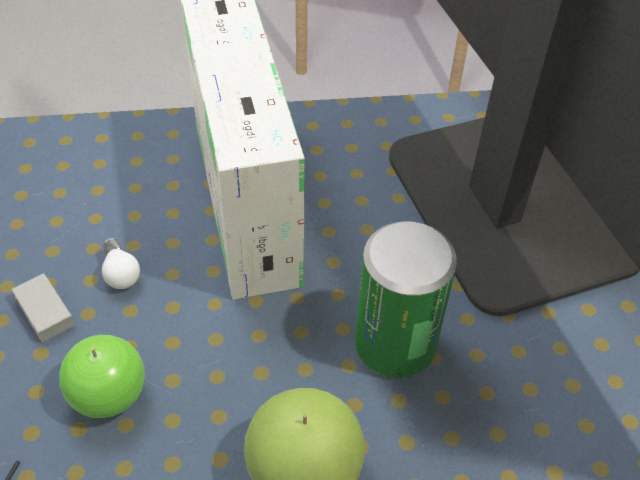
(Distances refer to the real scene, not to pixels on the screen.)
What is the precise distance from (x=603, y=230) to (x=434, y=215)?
152mm

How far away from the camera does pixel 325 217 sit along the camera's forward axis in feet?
2.542

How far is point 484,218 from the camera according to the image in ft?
2.509

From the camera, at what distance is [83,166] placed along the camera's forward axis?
2.655ft

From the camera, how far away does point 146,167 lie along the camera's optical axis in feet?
2.658

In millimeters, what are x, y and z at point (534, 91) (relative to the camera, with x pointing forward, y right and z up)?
(633, 161, 112)

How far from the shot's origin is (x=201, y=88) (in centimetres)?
64.6

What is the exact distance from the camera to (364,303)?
2.033ft

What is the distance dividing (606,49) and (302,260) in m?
0.283

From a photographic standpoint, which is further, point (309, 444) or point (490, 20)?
point (490, 20)

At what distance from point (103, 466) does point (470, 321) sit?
1.030 feet

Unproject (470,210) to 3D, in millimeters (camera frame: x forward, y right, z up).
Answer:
(770, 138, 27)

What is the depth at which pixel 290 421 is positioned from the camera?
22.04 inches

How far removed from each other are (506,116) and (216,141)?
0.241 meters

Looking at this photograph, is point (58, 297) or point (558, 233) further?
point (558, 233)

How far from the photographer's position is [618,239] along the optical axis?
62.5cm
